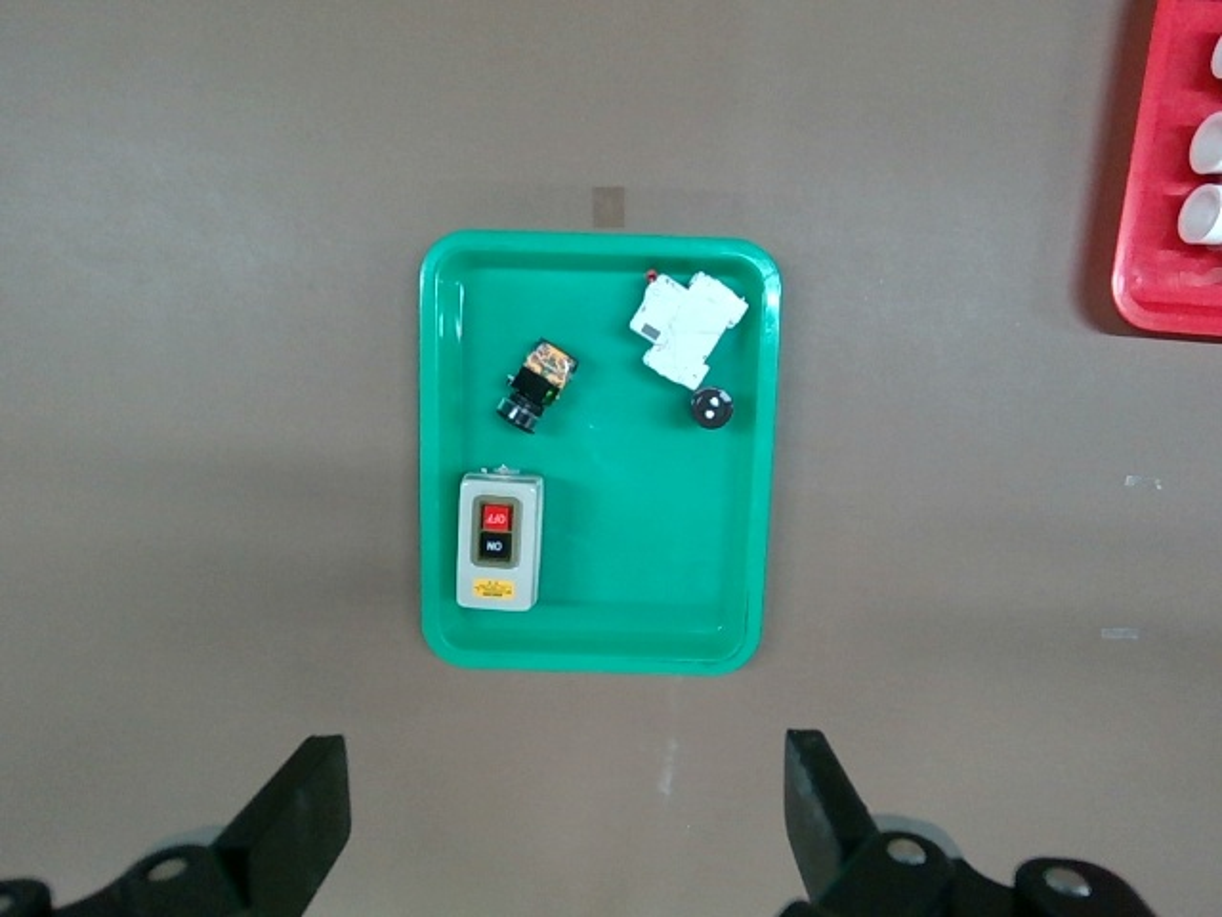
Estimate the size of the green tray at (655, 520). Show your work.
True size ≈ 32.8 cm
Edge pixels: (589, 668), (602, 235)
Size in pixels = sqrt((602 - 589)^2 + (668 - 235)^2) = 433 px
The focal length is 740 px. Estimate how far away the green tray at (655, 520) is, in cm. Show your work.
Depth = focal length * true size / size in pixels = 740 * 32.8 / 433 = 56.1 cm
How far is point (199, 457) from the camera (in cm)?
58.0
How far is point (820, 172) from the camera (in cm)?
54.7
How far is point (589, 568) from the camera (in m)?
0.59
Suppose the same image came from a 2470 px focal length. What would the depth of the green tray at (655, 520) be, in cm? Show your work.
Depth = focal length * true size / size in pixels = 2470 * 32.8 / 433 = 187.1 cm
